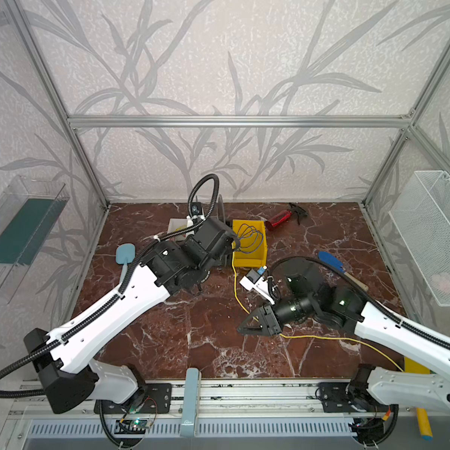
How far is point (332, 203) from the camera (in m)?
1.239
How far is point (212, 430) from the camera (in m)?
0.712
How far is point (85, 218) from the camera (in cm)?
113.5
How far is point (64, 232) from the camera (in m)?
0.988
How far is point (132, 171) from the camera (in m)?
1.151
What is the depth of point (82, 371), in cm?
42.2
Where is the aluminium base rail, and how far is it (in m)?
(294, 409), 0.743 m
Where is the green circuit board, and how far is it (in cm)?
(137, 423), 71.6 cm
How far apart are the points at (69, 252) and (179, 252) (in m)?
0.738
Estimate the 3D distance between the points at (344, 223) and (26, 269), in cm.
110.6
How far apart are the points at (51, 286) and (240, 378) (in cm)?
67.2
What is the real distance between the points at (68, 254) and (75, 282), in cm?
11.0
